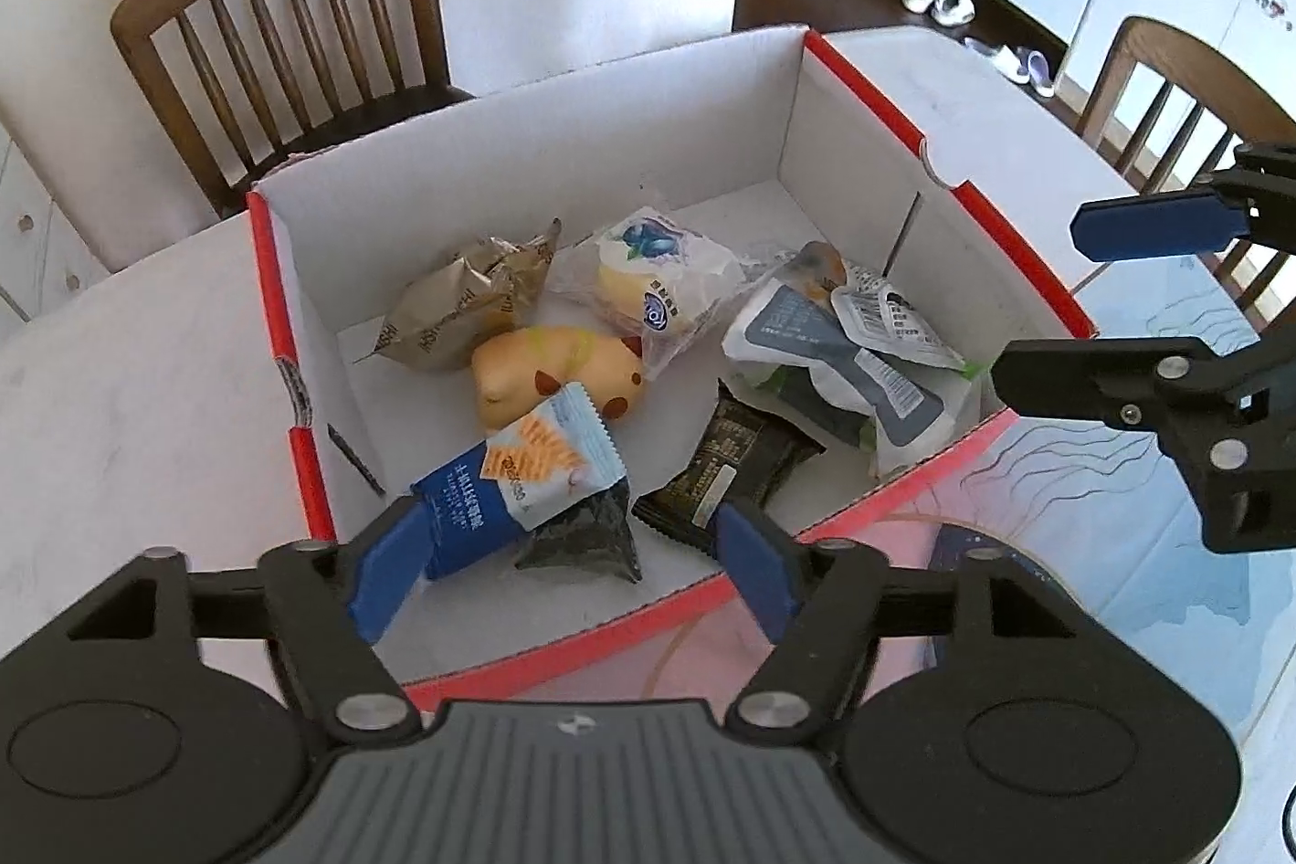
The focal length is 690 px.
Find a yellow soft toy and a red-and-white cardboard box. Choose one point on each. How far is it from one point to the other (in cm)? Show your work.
Yellow soft toy: pixel (522, 366), depth: about 27.1 cm
Red-and-white cardboard box: pixel (761, 135), depth: about 35.2 cm
Difference in the image plane: about 17.3 cm
Depth difference = 35.2 - 27.1 = 8.1 cm
Distance = sqrt(difference in the image plane^2 + depth difference^2) = sqrt(17.3^2 + 8.1^2) = 19.1 cm
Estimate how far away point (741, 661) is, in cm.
24.9
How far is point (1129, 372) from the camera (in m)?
0.10
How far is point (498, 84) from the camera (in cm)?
114.4
